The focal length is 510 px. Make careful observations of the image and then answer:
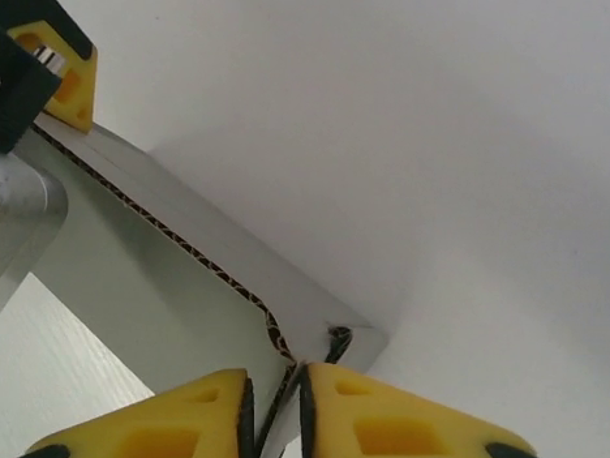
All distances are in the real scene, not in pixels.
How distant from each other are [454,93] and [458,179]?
0.132 feet

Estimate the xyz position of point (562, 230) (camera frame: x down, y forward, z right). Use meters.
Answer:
(0.000, 0.211, 0.103)

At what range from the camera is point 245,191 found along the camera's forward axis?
0.243 metres

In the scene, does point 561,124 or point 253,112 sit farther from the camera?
point 253,112

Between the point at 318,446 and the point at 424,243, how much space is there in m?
0.159

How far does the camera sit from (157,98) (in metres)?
0.263

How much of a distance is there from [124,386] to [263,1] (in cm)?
20.3

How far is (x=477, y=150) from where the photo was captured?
223 mm

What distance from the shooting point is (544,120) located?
22.0cm

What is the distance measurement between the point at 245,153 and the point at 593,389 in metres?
0.174

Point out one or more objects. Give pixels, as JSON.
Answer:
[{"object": "upright wall", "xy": [177, 264]}]

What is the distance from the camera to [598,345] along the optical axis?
20.1cm

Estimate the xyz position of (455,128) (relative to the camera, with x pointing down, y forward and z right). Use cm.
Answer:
(-4.5, 22.7, 6.6)

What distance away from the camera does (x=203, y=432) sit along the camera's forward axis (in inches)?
2.73

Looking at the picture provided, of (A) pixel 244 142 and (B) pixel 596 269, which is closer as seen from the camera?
(B) pixel 596 269

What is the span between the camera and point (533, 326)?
0.207 m

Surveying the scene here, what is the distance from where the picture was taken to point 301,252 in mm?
231

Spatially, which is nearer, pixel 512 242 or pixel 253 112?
pixel 512 242
